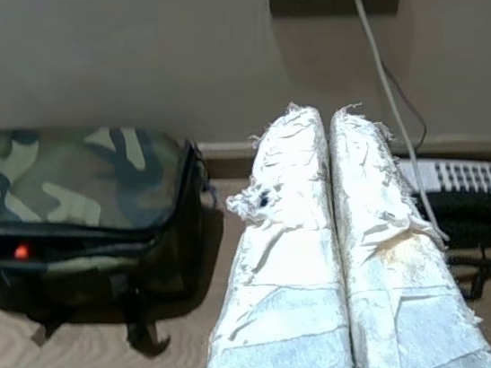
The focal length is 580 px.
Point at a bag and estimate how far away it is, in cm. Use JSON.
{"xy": [75, 214], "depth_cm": 76.0}
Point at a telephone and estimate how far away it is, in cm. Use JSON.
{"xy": [490, 221], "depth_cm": 87.9}
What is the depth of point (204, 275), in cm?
88.9
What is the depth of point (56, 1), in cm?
78.9
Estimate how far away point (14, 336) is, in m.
0.828
